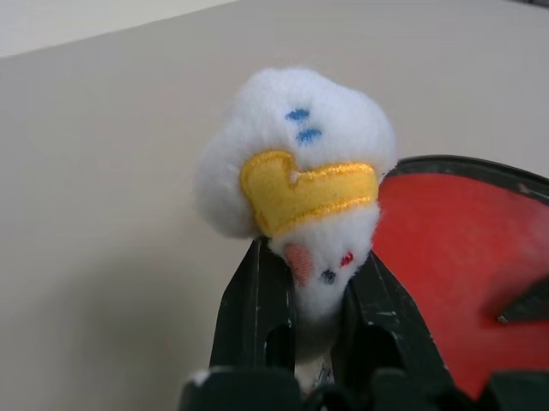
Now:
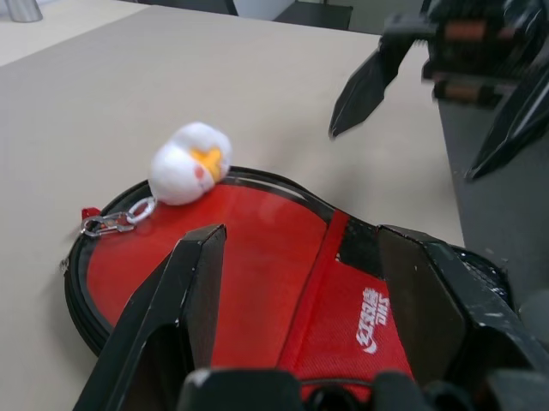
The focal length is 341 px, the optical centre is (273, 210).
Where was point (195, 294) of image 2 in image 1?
on the gripper
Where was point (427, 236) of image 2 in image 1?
on the gripper
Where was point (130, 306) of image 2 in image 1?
on the gripper
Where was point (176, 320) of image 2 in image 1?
on the gripper
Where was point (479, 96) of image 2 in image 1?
out of view
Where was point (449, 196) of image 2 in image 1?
out of view
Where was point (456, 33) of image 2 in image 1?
out of view
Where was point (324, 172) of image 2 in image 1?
out of view
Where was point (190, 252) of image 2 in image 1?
on the gripper
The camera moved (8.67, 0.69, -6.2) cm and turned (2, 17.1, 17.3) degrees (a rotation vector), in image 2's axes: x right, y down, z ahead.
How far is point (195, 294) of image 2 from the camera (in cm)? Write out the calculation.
Same point in image 1: it moves with the camera, so can't triangulate
Estimated depth ≈ 6.7 cm
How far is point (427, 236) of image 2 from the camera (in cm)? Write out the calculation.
Same point in image 1: it moves with the camera, so can't triangulate
Estimated depth ≈ 8.4 cm
